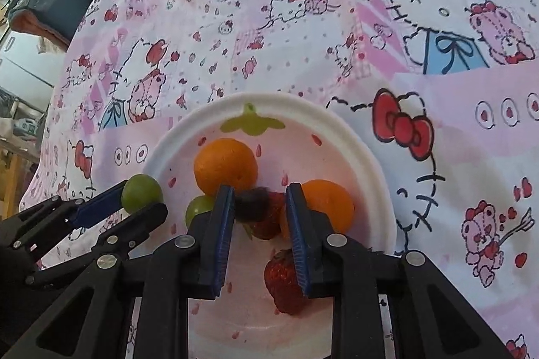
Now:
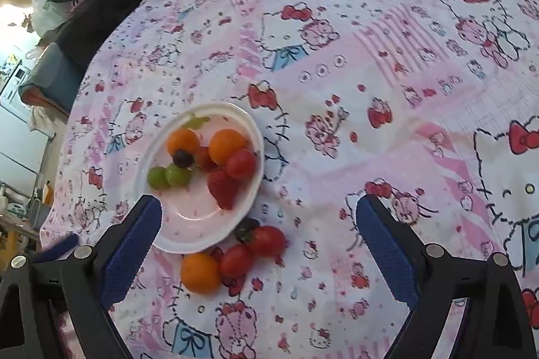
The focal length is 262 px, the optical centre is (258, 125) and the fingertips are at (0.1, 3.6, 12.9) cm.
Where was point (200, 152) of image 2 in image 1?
[258, 206]
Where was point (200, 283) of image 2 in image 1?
out of view
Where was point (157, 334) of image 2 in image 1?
out of view
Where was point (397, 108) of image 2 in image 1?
out of view
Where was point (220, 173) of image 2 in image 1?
[287, 265]
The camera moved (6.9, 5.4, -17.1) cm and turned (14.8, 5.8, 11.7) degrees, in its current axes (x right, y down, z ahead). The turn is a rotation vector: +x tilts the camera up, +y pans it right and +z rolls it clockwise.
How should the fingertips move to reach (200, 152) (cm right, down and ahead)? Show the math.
In image 1: (258, 206)
Lens distortion: small
Corrected for the turn = (258, 206) rotated by (-14.8, -5.8, -11.7) degrees = (256, 289)
Parallax in y = 289 - 152 = 137 px
Pixels from centre = 289 - 125 = 164 px
Depth = (focal length * move down - pixels from centre * move ahead) / parallax = (262 * 5.4 - 164 * (-17.1)) / 137 = (1414.8 - (-2804.4)) / 137 = 4219.2 / 137 = 30.8 cm
Right of the camera: about -7.0 cm
Down from the camera: about 3.2 cm
From the fingertips = (right, down, depth) - fingertips = (-7.0, 3.2, 30.8) - (0.1, 3.6, 12.9) = (-7.1, -0.4, 17.9) cm
Between the fingers? no
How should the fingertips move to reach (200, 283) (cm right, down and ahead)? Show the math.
In image 1: out of view, so can't triangulate
Depth: about 21.2 cm
Right of the camera: about -5.5 cm
Down from the camera: about 15.0 cm
From the fingertips = (right, down, depth) - fingertips = (-5.5, 15.0, 21.2) - (0.1, 3.6, 12.9) = (-5.6, 11.4, 8.3) cm
Between the fingers? no
